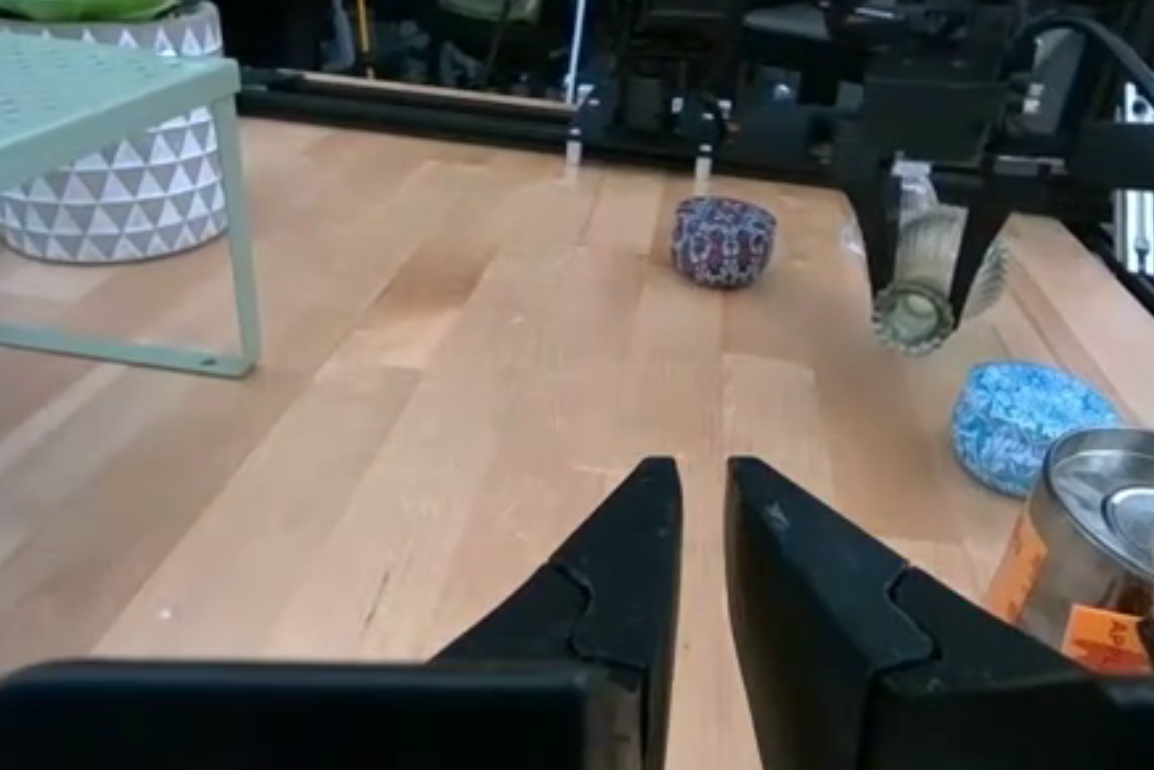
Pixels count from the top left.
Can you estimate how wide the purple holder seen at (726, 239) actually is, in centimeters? Approximately 6.2 centimeters.
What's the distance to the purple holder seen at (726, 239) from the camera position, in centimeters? Close to 50.9 centimeters.
